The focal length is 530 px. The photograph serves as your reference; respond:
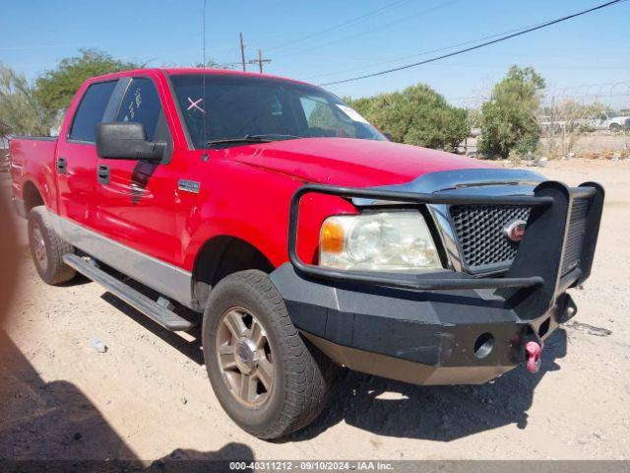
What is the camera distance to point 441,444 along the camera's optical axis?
277 centimetres

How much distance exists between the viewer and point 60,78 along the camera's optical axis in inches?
1254

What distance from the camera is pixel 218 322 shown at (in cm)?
286

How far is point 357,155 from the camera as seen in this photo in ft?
9.05

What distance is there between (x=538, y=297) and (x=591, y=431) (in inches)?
46.5

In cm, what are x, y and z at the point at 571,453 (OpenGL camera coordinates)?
(130, -110, -268)

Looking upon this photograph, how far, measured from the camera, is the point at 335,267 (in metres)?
2.22

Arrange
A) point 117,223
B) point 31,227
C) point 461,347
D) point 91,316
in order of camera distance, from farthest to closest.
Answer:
point 31,227 > point 91,316 > point 117,223 > point 461,347

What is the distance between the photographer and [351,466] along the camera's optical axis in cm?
259

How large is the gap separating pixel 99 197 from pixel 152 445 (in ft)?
6.76

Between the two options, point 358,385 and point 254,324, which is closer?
point 254,324

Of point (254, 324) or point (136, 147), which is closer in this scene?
point (254, 324)

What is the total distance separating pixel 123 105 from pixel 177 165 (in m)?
1.28

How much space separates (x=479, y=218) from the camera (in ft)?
7.88

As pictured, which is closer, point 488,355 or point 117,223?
point 488,355

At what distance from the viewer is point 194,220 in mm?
2932

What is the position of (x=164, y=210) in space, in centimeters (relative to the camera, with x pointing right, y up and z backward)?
(-91, 16, -322)

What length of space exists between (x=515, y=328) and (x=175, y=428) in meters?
1.85

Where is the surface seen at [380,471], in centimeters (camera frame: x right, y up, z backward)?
(32, -113, -256)

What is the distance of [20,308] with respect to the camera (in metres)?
0.95

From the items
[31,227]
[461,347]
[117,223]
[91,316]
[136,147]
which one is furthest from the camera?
[31,227]

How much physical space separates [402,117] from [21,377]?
2655cm

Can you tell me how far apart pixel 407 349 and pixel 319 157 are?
107 cm
